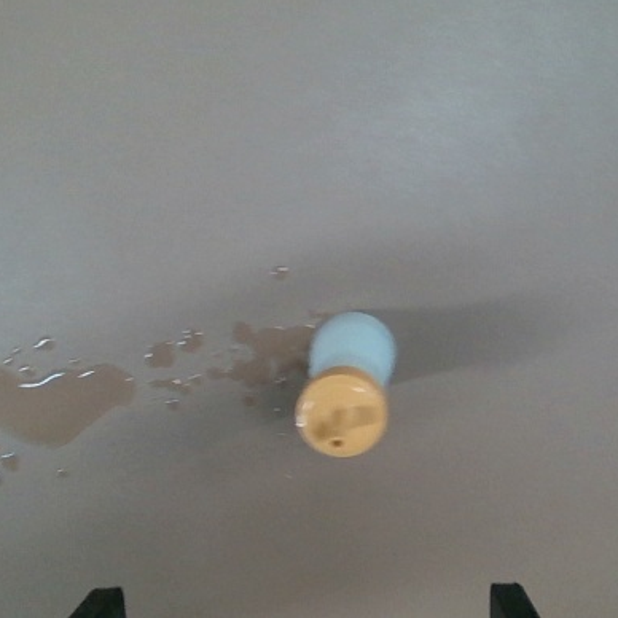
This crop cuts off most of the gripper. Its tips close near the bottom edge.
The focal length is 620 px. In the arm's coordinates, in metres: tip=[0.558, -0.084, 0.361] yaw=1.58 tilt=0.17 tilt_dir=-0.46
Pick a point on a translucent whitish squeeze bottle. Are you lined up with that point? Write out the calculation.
Translucent whitish squeeze bottle: at (341, 414)
Where the gripper would land: (357, 371)
Gap right in the picture ≈ -0.008 m
Gap up in the picture ≈ -0.024 m
Picture right, in the arm's axes = (cos(yaw), sin(yaw)) = (cos(1.58), sin(1.58)) = (-0.009, 1.000)
Picture up, in the arm's axes = (-sin(yaw), cos(yaw)) = (-1.000, -0.009)
Move = gap right × picture right + gap up × picture up = -0.008 × (-0.009, 1.000) + (-0.024) × (-1.000, -0.009) = (0.024, -0.008) m
Target = tip + move = (0.558, -0.084) + (0.024, -0.008) = (0.582, -0.092) m
Distance to move = √(0.024² + (-0.008)²) = 0.025 m
Lined up (within 0.02 m)? 0.025 ≥ 0.02, so no
